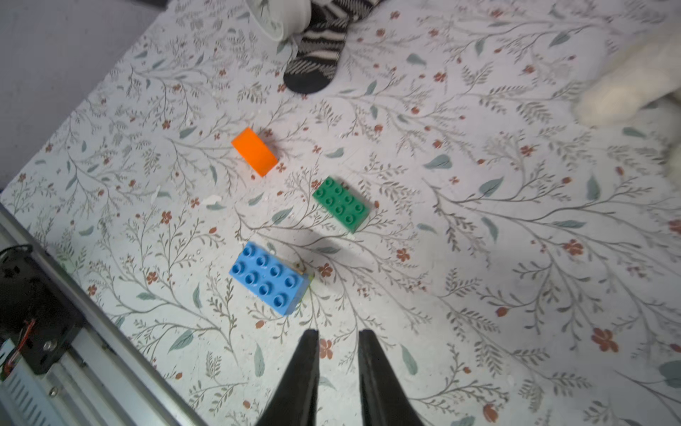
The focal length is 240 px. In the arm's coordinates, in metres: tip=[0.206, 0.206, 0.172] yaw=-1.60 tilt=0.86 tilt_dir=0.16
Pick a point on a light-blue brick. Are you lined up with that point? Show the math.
Light-blue brick: pixel (275, 283)
Spot straight below the gripper: (372, 323)
Error right in the image ≈ -0.074 m
Error up in the image ≈ 0.031 m
Image right, in the arm's axes = (cos(yaw), sin(yaw)) = (cos(-1.60), sin(-1.60)) = (-0.029, -1.000)
Image up, in the arm's axes = (-sin(yaw), cos(yaw)) = (1.000, -0.029)
Move = error right × image right + error up × image up = -0.074 × (-0.029, -1.000) + 0.031 × (1.000, -0.029) = (0.033, 0.073) m
Goal = tip + move = (0.206, 0.206) + (0.033, 0.073) = (0.239, 0.279) m
Length of the move = √(0.033² + 0.073²) = 0.080 m
Lined up (within 0.02 m)? 0.080 ≥ 0.02, so no
